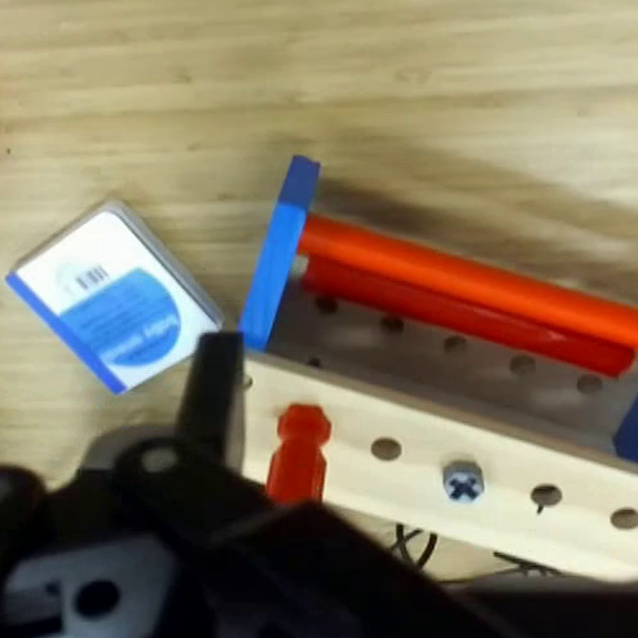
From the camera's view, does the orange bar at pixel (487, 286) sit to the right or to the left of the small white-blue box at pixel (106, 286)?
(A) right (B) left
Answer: (A) right
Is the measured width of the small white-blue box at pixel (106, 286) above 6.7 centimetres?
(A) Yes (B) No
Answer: (A) Yes
